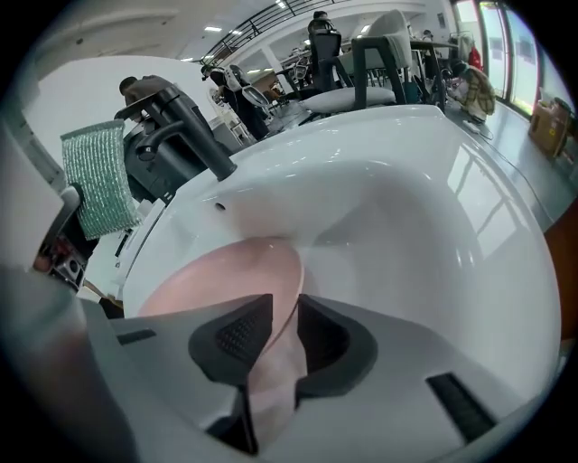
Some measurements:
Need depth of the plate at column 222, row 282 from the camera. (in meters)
0.19
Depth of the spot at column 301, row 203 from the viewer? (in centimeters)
16
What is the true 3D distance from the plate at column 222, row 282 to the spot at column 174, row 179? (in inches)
46
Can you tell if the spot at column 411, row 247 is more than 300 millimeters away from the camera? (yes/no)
no
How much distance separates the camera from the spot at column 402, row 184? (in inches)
3
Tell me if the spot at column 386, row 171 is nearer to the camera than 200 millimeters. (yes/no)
yes
